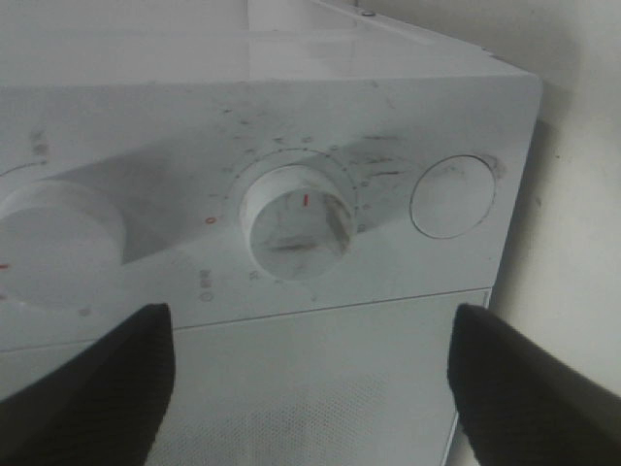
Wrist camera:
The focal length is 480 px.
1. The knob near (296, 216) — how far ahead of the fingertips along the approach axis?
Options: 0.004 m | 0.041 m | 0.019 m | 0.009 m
0.041 m
